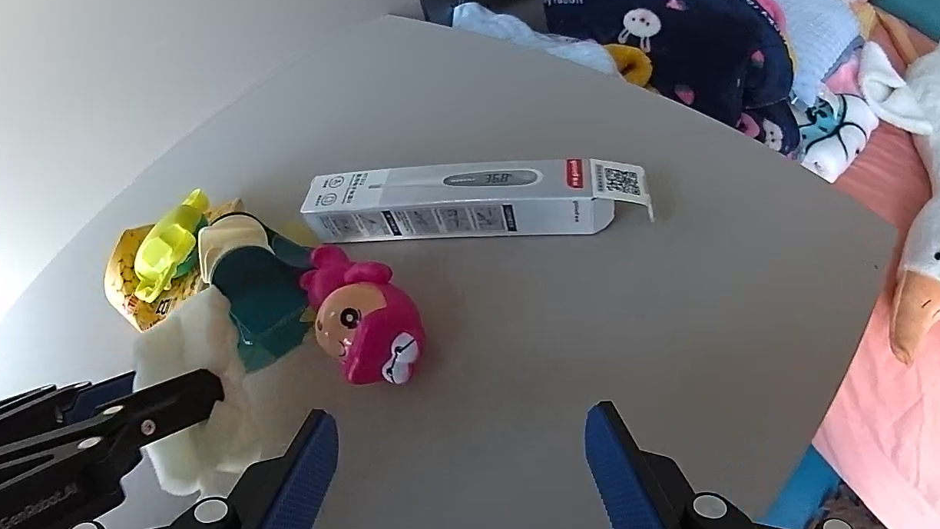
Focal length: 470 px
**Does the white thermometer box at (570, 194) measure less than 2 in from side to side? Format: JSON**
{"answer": true}

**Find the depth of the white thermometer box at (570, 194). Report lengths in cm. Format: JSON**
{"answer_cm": 19}

